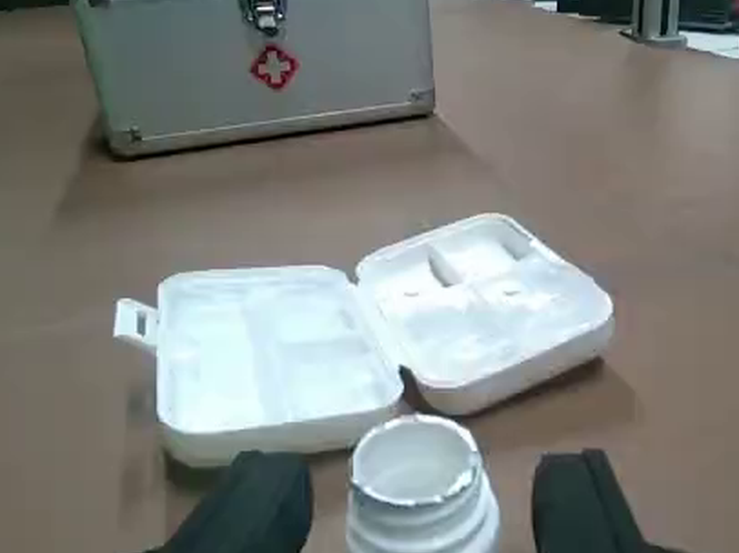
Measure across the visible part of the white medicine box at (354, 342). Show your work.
Actual size ~ 15.2 cm
Opposite edges: (157, 381), (606, 293)
Size in pixels = sqrt((606 - 157)**2 + (381 - 293)**2) = 458 px
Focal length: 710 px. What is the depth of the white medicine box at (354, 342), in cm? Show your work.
Depth = focal length * actual size / size in pixels = 710 * 15.2 / 458 = 23.6 cm
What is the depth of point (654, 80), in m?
0.66
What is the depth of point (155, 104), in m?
0.50
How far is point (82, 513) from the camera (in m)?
0.21
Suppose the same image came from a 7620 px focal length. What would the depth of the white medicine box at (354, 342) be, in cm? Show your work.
Depth = focal length * actual size / size in pixels = 7620 * 15.2 / 458 = 252.9 cm
